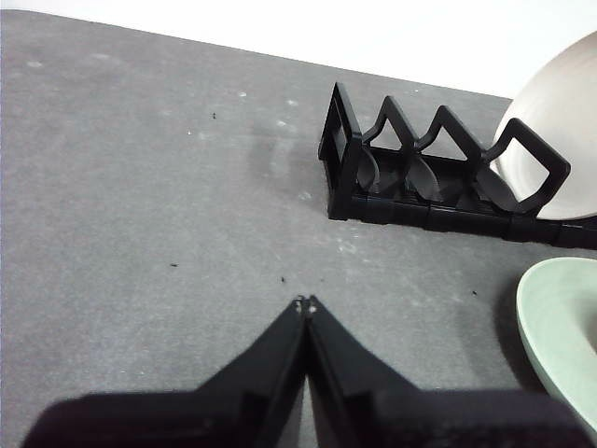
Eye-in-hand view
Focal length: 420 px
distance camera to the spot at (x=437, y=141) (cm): 54.8
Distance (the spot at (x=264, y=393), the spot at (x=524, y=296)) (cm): 26.6
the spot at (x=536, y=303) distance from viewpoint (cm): 30.5
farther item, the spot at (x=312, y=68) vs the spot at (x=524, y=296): spot at (x=312, y=68)
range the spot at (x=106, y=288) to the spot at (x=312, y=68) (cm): 53.0
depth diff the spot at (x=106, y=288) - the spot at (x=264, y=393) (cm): 17.7
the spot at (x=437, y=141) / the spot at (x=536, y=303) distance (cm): 29.4
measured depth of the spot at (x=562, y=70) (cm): 44.1
